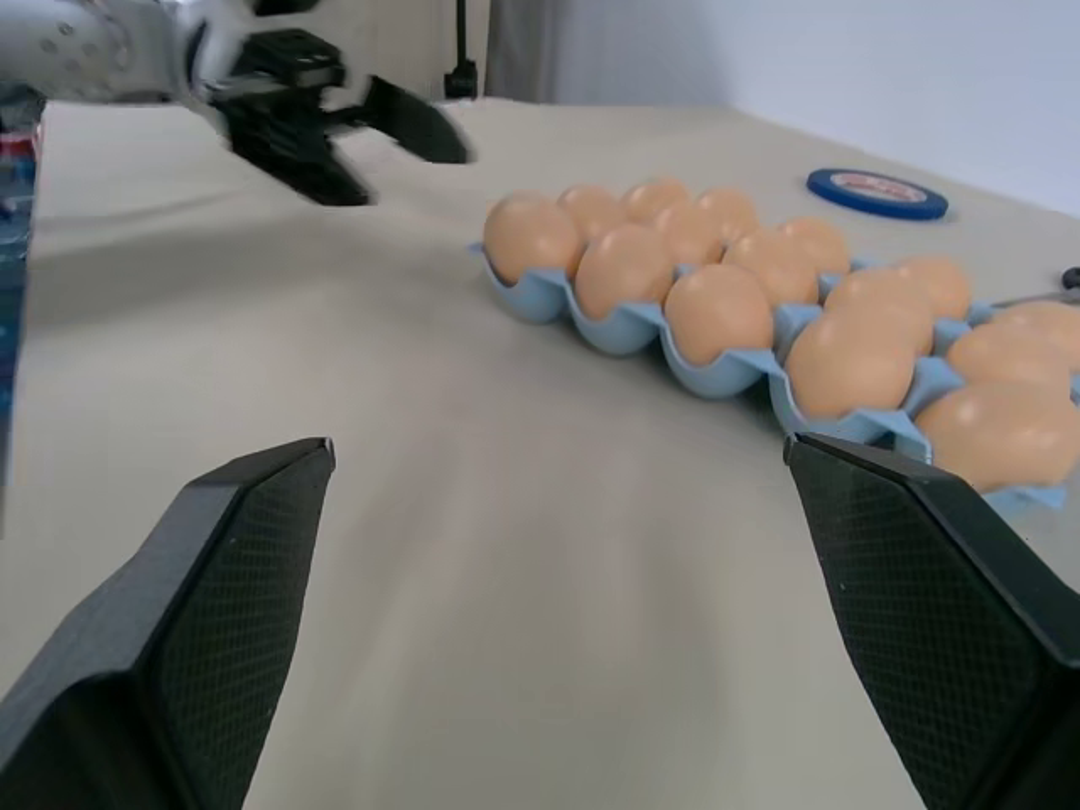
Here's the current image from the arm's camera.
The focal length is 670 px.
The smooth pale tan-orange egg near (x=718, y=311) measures 4cm across.
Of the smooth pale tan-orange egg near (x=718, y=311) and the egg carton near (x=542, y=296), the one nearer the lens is the smooth pale tan-orange egg.
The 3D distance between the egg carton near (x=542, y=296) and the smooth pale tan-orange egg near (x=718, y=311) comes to 8cm.
